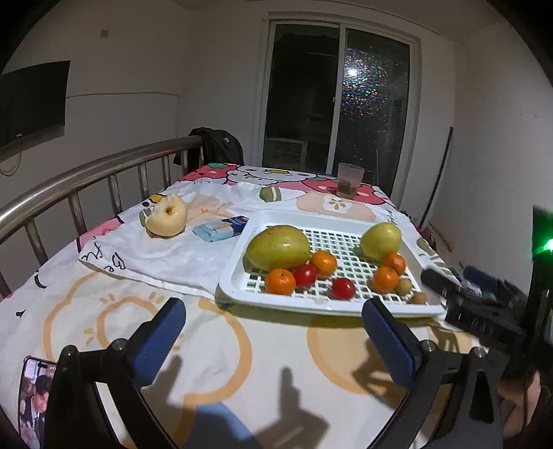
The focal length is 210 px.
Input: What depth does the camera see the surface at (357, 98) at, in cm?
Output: Somewhere near 162.3 centimeters.
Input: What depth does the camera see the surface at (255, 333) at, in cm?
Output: Somewhere near 21.9 centimeters.
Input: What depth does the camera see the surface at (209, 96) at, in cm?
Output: Somewhere near 178.5 centimeters.
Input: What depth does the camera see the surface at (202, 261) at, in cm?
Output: Somewhere near 29.3 centimeters.
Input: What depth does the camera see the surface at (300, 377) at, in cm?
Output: Somewhere near 17.5 centimeters.
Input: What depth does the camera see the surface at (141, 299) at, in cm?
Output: Somewhere near 22.9 centimeters.
